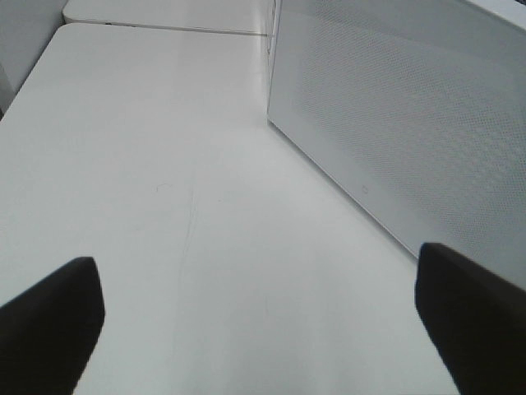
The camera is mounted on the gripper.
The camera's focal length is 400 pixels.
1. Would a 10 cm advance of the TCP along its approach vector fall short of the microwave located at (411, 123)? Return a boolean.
true
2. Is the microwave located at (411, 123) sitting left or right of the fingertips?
To bring the tool in line with the microwave located at (411, 123), nudge it right.
